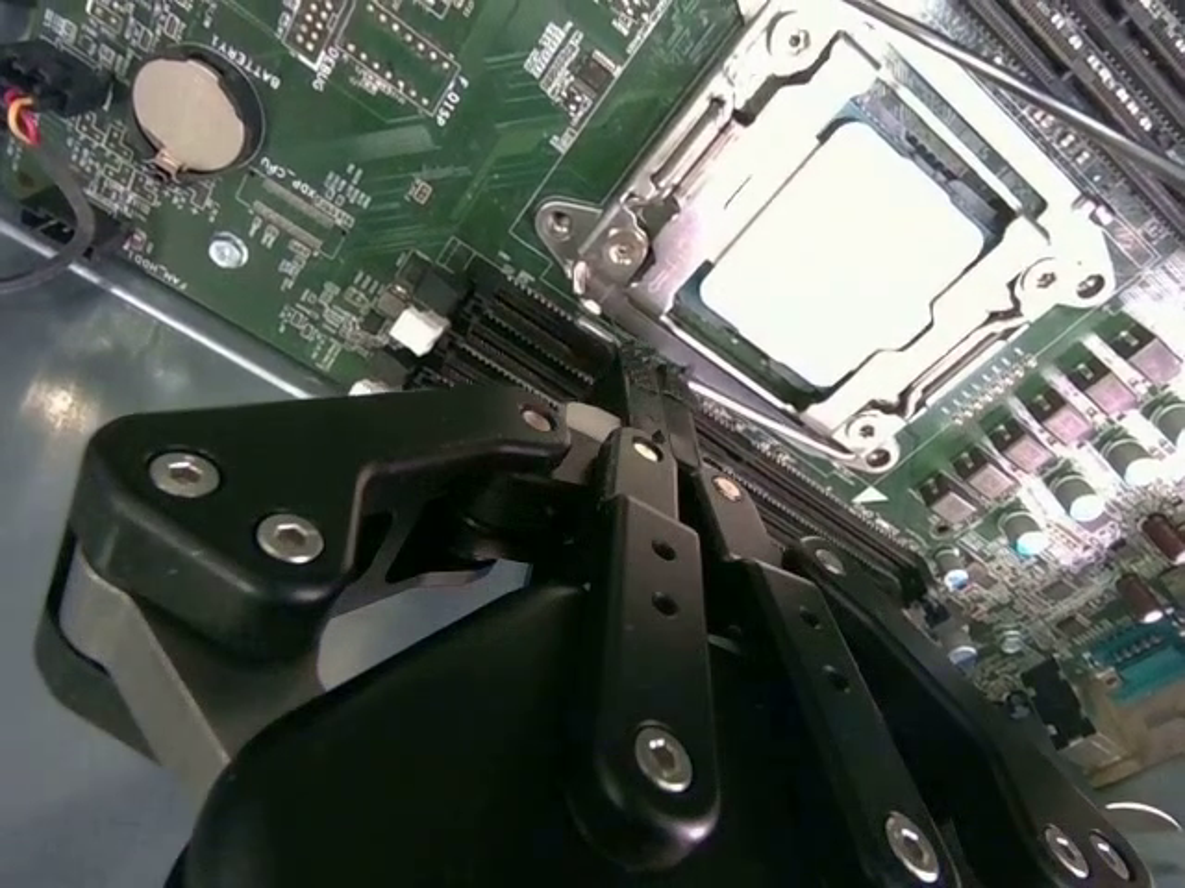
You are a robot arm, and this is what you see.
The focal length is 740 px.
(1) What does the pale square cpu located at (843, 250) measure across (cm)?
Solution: 4.3 cm
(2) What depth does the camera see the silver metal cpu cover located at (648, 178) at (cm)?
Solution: 13.5 cm
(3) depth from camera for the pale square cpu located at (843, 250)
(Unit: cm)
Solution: 13.9 cm
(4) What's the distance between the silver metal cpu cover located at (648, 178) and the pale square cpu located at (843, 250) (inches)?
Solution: 1.6 in
